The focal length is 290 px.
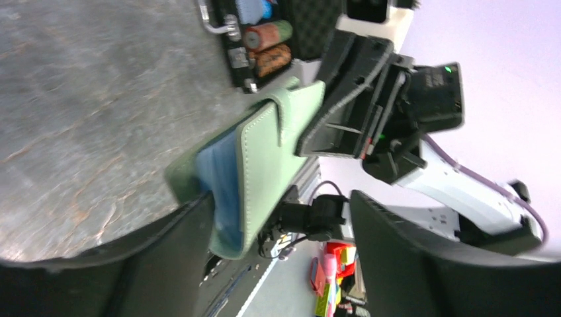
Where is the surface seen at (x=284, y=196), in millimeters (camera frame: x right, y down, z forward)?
(-3, 84, 661)

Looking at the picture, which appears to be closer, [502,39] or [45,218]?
[45,218]

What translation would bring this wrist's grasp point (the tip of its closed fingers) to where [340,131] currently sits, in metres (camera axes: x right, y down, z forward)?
(0.049, -0.043, 0.096)

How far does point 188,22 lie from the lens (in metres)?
0.38

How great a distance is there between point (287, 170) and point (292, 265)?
571mm

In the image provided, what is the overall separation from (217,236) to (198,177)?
0.03m

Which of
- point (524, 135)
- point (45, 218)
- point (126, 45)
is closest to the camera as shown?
point (45, 218)

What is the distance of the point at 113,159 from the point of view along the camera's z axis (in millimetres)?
283

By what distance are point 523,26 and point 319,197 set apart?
1.829 ft

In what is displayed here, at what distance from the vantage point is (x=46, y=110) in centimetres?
23.0

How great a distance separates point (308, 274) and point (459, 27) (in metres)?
0.72

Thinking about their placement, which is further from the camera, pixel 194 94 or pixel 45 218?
pixel 194 94

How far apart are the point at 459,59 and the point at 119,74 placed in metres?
0.70

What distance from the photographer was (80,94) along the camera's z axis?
0.833ft

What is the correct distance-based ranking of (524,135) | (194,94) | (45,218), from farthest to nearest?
(524,135) → (194,94) → (45,218)

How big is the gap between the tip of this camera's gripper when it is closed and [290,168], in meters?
0.05

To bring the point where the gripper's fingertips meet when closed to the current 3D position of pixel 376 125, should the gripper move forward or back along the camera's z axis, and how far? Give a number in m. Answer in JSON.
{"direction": "forward", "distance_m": 0.106}

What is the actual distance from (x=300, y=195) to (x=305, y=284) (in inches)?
10.25

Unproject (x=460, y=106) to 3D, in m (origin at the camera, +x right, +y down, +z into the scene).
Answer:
(0.175, -0.053, 0.284)

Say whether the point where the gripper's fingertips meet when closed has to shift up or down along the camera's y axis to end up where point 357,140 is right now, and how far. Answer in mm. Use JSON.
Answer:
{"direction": "up", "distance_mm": 35}

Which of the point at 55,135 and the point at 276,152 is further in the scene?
the point at 55,135

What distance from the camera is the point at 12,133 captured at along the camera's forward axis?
8.30 inches

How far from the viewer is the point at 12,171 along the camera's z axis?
212 mm

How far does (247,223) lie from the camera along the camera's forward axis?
0.495ft

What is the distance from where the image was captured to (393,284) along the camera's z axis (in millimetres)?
89

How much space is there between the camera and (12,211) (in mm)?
212

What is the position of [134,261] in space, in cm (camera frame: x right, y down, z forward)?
(-3.6, 2.4, 6.9)
